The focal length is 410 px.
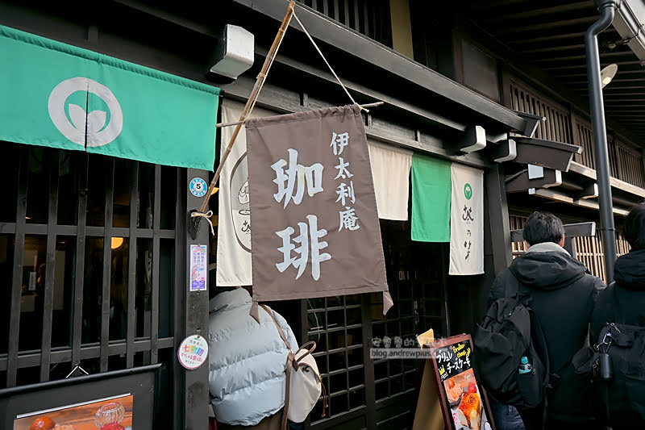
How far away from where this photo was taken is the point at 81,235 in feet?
10.0

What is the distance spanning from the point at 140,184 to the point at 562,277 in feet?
11.8

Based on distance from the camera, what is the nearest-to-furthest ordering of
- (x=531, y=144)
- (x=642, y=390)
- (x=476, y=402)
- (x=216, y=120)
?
1. (x=642, y=390)
2. (x=216, y=120)
3. (x=476, y=402)
4. (x=531, y=144)

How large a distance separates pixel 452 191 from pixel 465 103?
135cm

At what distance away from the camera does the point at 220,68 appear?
12.0ft

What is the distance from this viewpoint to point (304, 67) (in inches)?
165

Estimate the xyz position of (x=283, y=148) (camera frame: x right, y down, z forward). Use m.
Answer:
(-0.31, -0.53, 3.23)

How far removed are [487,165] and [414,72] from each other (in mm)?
2787

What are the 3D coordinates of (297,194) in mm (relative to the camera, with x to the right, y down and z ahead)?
(-199, -164, 3180)

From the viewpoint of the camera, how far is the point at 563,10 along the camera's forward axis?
6.61 metres

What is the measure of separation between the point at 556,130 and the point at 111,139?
30.3 ft

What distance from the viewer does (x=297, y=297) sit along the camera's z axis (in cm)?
299

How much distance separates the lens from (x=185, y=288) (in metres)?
3.50

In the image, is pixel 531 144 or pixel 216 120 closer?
pixel 216 120

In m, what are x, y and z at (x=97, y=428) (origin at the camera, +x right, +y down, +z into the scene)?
(-1.64, 1.55, 2.95)

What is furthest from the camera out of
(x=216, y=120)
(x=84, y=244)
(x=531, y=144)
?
(x=531, y=144)

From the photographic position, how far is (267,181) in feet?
10.4

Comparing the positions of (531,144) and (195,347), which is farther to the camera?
(531,144)

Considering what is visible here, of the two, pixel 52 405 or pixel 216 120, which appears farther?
pixel 216 120

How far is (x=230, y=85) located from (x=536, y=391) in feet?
12.1

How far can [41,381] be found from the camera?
9.09 ft

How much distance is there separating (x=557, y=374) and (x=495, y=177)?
454 centimetres

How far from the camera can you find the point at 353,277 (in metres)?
3.15
